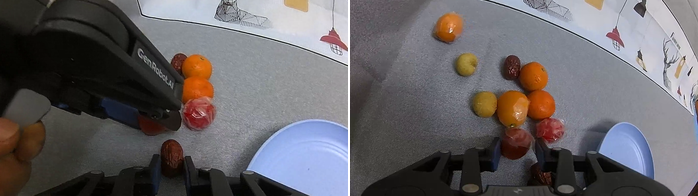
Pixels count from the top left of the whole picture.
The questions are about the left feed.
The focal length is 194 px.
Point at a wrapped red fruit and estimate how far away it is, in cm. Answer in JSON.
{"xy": [199, 113], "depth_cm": 17.8}
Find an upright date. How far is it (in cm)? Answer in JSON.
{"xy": [172, 157], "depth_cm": 14.7}
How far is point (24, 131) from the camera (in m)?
0.077
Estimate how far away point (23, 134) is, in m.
0.076
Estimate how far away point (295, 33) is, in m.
0.308
